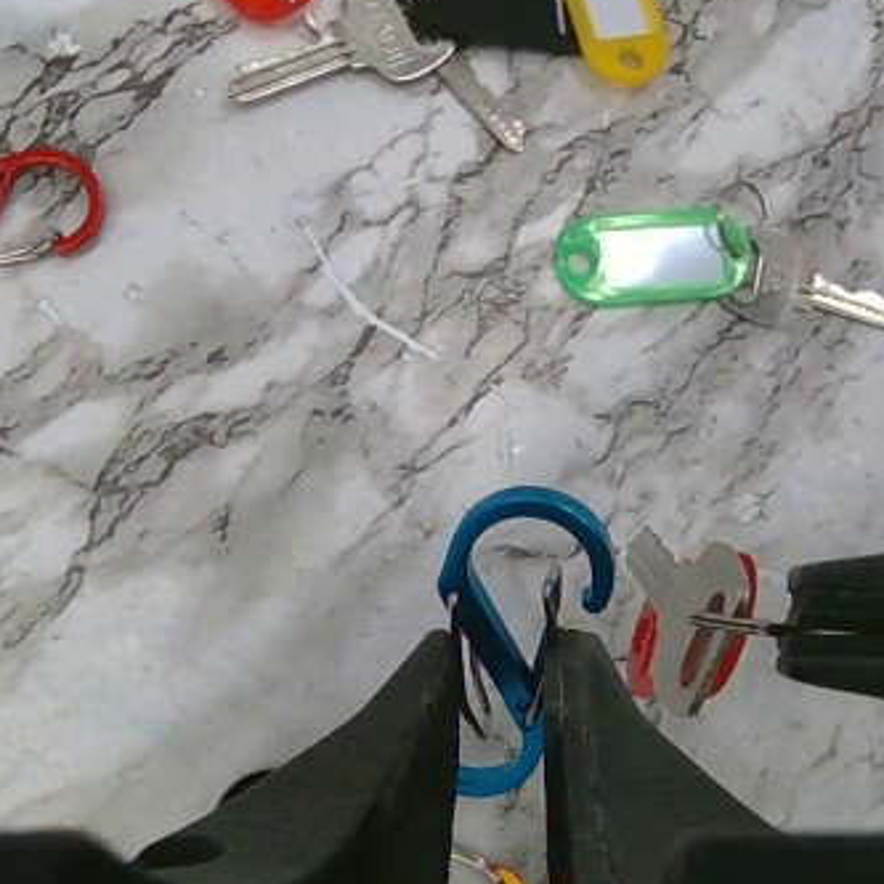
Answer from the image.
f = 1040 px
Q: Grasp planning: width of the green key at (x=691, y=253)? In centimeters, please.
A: Approx. 2.2 cm
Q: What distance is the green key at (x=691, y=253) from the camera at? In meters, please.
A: Approx. 0.252 m
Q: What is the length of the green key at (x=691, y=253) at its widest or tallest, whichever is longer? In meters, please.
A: Approx. 0.050 m
